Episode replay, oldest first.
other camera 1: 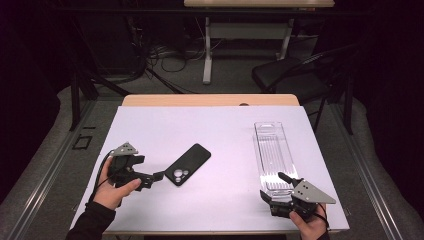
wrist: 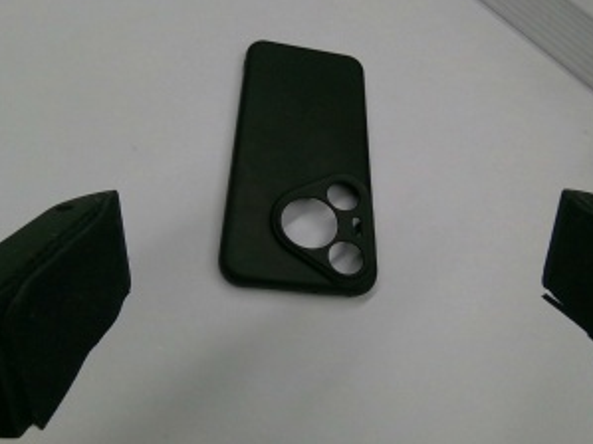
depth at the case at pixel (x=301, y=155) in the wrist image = 23.8 cm
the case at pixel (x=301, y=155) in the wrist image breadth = 7.5 cm
